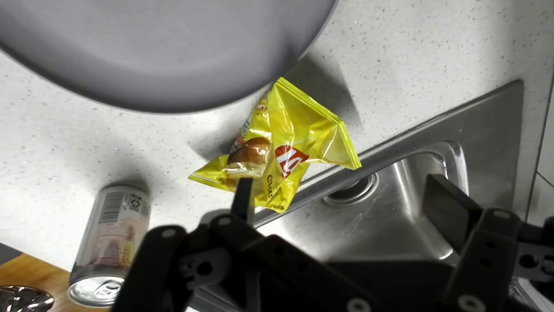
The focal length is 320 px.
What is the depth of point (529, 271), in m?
0.105
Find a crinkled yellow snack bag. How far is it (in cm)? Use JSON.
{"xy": [293, 135], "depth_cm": 26.5}
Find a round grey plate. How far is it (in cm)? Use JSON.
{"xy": [150, 55], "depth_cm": 25.1}
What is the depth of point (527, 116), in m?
0.399
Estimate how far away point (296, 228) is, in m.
0.673
